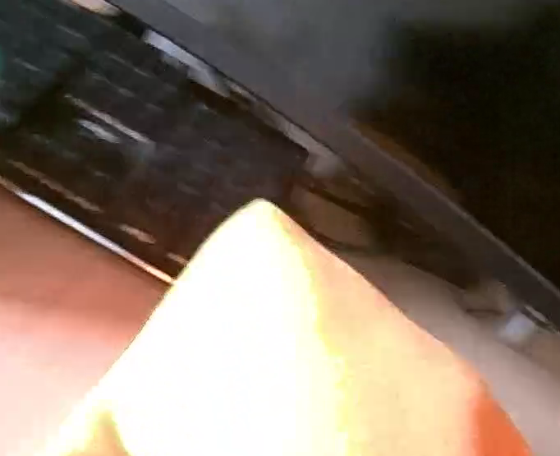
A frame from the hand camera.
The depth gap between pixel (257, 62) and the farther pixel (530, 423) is 8cm.
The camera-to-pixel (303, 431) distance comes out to 13cm.
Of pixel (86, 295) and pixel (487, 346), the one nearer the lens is pixel (86, 295).
